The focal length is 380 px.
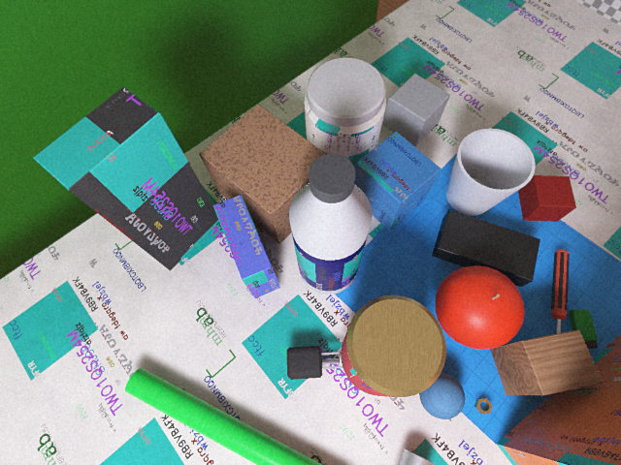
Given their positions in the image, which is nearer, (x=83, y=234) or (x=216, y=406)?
(x=216, y=406)

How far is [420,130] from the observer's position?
0.449 m

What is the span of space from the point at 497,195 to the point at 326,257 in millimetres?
194

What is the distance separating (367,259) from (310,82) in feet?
0.634

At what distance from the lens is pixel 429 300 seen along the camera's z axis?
404 mm

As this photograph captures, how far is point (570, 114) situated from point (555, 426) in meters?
0.386

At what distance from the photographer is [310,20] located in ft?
2.592

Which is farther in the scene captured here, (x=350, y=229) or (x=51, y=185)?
(x=51, y=185)

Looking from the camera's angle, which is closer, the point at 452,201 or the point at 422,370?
the point at 422,370

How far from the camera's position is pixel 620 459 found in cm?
21.8

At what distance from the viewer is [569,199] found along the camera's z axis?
403 mm

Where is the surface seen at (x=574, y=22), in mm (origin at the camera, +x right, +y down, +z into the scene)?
(384, -305, 555)

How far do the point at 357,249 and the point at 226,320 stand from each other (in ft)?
0.585

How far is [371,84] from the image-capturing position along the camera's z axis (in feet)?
1.149

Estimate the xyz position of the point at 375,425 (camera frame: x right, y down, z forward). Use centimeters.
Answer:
(6.1, 18.3, 36.0)

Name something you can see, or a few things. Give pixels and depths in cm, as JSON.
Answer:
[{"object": "block", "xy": [545, 364], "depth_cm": 31.2}, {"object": "ball", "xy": [443, 397], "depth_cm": 33.1}, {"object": "box", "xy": [395, 179], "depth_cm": 38.1}]

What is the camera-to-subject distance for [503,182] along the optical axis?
0.422 m

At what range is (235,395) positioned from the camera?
0.374m
